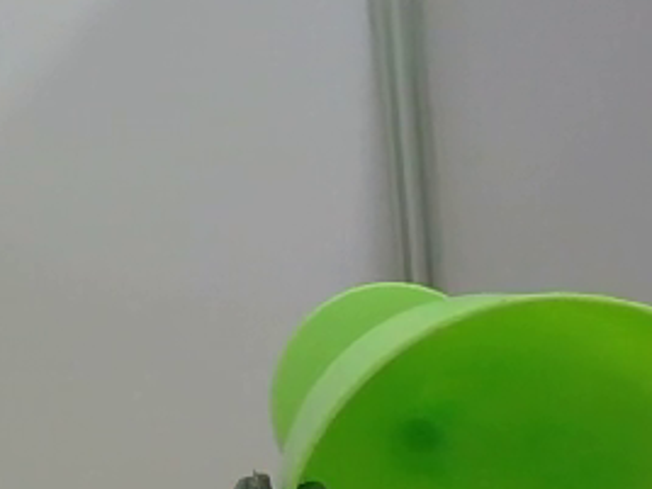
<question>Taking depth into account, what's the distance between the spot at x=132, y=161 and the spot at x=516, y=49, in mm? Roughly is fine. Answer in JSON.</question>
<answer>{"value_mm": 337}</answer>
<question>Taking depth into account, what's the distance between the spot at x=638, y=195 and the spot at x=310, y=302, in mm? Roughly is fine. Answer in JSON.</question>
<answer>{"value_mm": 287}</answer>
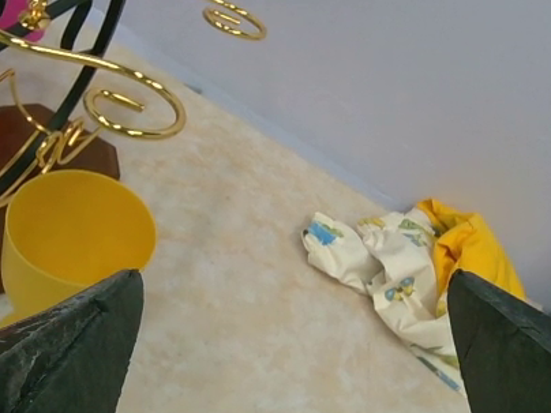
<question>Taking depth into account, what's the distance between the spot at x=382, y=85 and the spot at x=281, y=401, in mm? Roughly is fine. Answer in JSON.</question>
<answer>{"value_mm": 407}</answer>
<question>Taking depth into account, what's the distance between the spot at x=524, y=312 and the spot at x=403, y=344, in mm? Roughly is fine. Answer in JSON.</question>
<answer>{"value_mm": 523}</answer>
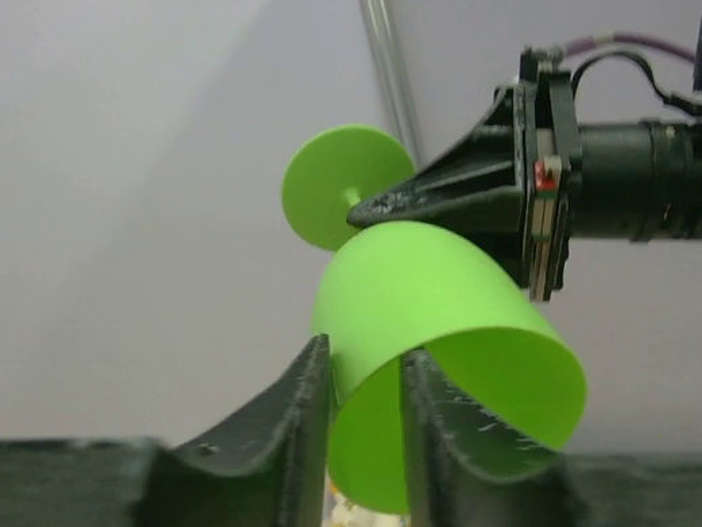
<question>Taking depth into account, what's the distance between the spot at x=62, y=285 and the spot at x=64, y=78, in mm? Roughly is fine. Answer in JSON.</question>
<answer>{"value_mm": 239}</answer>
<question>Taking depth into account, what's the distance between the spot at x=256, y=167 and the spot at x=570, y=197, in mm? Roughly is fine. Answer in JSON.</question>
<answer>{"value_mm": 585}</answer>
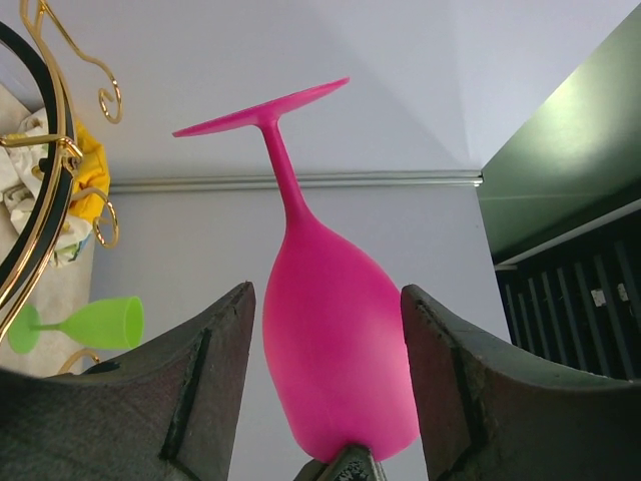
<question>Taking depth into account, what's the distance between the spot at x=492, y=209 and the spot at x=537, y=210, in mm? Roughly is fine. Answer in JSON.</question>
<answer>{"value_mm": 249}</answer>
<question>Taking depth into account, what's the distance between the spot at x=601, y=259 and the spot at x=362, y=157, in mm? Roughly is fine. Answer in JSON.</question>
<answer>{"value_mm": 1863}</answer>
